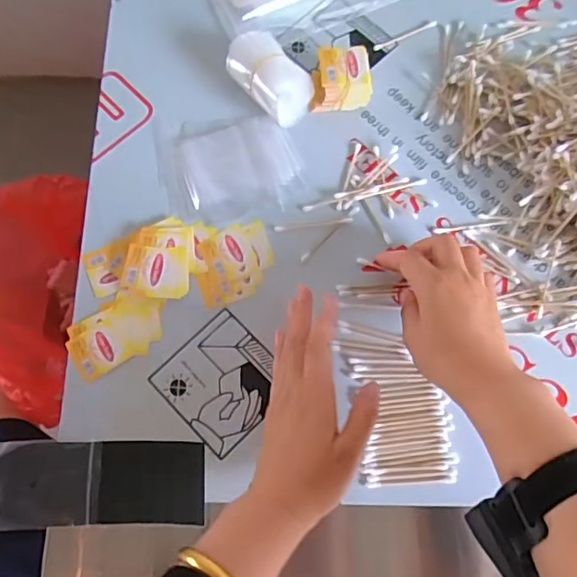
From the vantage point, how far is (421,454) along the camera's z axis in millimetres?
431

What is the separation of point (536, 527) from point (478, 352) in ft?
0.355

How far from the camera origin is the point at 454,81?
521mm

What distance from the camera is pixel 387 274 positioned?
473 mm

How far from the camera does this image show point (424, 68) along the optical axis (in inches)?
20.78

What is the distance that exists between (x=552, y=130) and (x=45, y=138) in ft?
3.209

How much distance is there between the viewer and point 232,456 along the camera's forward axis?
1.416 ft

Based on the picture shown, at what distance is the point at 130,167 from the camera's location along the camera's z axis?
506 mm

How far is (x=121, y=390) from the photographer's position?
1.459 feet

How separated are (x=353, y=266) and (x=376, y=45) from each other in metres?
0.241

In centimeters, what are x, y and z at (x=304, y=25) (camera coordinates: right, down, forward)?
(1.6, -27.5, 55.5)

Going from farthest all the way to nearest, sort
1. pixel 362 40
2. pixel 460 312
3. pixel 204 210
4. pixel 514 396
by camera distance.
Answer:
pixel 362 40
pixel 204 210
pixel 460 312
pixel 514 396

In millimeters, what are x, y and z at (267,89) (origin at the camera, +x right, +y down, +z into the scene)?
(-19, -182, 486)

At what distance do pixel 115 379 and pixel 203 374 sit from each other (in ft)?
0.240

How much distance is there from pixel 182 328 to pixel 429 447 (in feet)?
0.750

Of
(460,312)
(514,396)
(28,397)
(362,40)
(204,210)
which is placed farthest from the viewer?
(28,397)

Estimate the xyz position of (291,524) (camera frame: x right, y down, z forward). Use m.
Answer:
(0.002, 0.151, 0.341)

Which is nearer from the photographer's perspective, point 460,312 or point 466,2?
point 460,312

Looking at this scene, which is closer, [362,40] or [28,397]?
[362,40]

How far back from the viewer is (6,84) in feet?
3.488

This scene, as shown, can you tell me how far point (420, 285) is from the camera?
1.317 ft

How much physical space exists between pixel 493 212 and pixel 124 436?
1.243 feet
